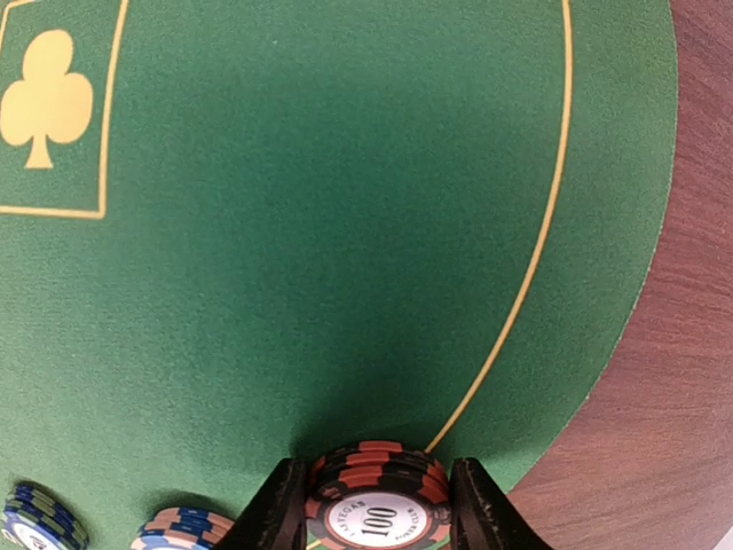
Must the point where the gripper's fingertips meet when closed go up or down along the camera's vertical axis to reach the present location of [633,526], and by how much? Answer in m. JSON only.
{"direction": "down", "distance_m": 0.067}

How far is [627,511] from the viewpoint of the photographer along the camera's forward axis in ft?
0.403

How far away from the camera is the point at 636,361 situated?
0.097 metres

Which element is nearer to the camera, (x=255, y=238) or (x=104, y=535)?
(x=255, y=238)

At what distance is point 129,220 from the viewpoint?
72 mm

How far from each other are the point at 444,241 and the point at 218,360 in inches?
2.25

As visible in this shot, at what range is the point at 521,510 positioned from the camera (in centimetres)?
11.1

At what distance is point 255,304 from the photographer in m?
0.080

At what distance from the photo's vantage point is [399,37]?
0.219 ft

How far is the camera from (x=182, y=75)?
0.065 metres

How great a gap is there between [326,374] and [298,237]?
1.25 inches

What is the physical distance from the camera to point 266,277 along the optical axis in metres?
0.079

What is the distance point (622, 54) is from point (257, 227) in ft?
0.308

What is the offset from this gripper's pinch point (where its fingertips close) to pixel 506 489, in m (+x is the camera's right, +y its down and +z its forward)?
(0.041, 0.014, 0.012)

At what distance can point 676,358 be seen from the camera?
0.326 ft

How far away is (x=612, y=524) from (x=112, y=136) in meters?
0.222

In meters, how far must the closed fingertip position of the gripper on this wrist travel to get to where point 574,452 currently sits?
0.065

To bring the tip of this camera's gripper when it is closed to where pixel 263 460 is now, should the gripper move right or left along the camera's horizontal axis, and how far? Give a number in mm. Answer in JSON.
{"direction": "left", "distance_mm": 30}

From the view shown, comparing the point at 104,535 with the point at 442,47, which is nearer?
the point at 442,47

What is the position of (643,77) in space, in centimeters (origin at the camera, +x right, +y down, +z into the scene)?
(6.7, -4.8, 7.1)

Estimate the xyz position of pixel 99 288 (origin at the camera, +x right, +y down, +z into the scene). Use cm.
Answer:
(-6.4, 0.4, 7.6)

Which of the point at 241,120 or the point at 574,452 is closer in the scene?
the point at 241,120

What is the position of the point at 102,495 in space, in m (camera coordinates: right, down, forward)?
(-0.092, 0.076, 0.095)

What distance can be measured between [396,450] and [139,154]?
90 millimetres

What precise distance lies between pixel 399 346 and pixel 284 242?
0.111 feet
